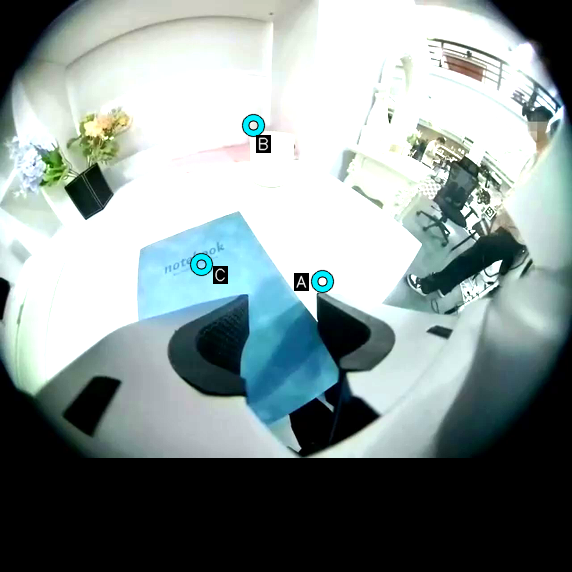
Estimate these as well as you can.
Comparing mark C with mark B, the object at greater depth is mark B.
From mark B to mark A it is 57 cm.
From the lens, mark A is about 13 cm away.
